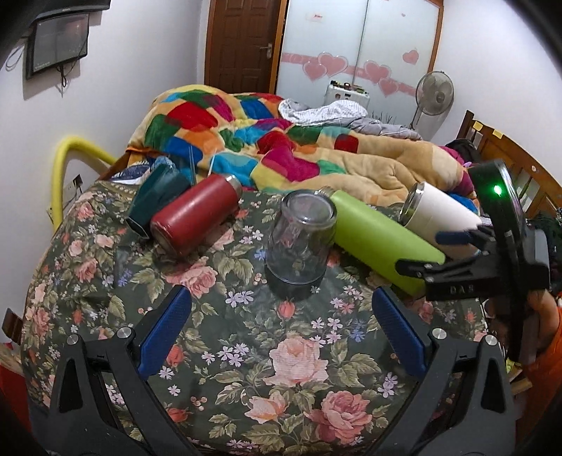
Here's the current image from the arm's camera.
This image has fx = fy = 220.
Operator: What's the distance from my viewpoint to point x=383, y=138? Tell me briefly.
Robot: In this image, the depth of point x=383, y=138 is roughly 0.662 meters.
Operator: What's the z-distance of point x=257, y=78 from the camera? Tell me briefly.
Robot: The depth of point x=257, y=78 is 2.181 meters.
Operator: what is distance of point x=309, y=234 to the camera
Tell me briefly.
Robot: Point x=309, y=234 lies at roughly 0.190 meters from the camera.
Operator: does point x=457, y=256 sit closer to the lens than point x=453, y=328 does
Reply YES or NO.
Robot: NO.
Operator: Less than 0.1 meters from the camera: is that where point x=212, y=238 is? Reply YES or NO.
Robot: NO.
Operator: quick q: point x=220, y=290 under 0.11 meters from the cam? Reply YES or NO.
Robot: NO.
